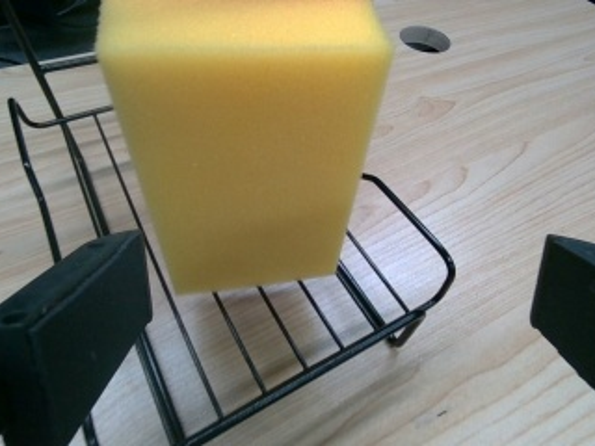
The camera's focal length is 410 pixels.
<question>Estimate the distance between the camera and the surface at (x=196, y=121). [centimetres]</question>
<answer>10.6</answer>
<question>Which of the surface at (x=471, y=47) and the surface at (x=114, y=277) is at the front, depth-wise?</question>
<answer>surface at (x=114, y=277)</answer>
<question>Where along the depth axis is the surface at (x=160, y=28), counting from the camera in centimetres?</question>
<answer>9.4</answer>
<question>What distance separates the surface at (x=499, y=396) from the camera in centimetres?</question>
<answer>18.9</answer>
<question>What is the distance between the camera and the surface at (x=383, y=227) in centimetres?</question>
<answer>24.5</answer>
